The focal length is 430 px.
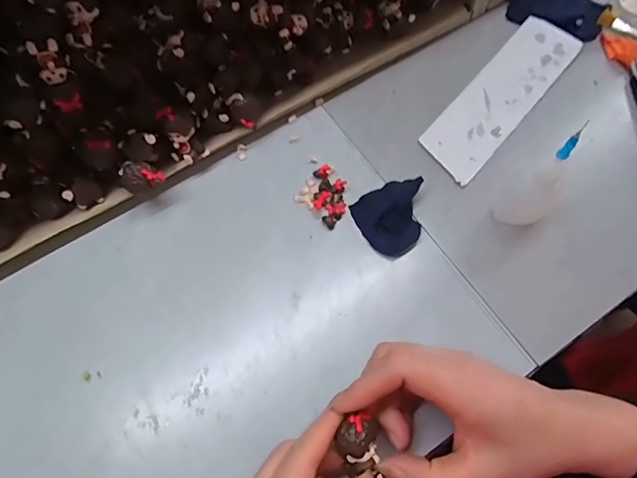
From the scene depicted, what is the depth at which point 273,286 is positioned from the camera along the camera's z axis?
312 millimetres

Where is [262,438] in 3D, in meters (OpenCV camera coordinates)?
(-0.036, 0.127, 0.268)

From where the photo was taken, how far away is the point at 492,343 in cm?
29.8

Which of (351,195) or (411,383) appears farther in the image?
(351,195)

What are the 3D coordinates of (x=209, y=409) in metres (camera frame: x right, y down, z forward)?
(-0.071, 0.112, 0.277)

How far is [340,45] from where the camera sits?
0.38 meters

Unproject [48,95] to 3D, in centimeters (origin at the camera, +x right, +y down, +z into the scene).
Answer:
(-17.6, -9.3, 29.4)

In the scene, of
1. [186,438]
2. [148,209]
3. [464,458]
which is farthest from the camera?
[148,209]

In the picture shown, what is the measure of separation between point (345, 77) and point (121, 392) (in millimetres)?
302

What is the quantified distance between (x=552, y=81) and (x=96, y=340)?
1.391 ft

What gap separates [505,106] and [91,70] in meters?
0.32

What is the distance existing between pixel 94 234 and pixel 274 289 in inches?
5.65

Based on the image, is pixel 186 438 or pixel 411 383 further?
pixel 186 438

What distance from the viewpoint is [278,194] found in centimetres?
34.3

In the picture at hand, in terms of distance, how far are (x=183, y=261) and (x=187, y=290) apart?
0.02 metres

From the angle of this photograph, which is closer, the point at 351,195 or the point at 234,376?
the point at 234,376

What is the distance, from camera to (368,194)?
0.33m

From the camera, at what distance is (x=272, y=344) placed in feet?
0.97

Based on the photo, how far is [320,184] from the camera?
342mm

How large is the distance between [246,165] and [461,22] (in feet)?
0.80

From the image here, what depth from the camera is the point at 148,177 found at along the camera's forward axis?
30.5 centimetres

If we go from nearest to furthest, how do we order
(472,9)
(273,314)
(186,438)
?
(186,438) → (273,314) → (472,9)

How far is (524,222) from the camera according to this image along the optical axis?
331 millimetres
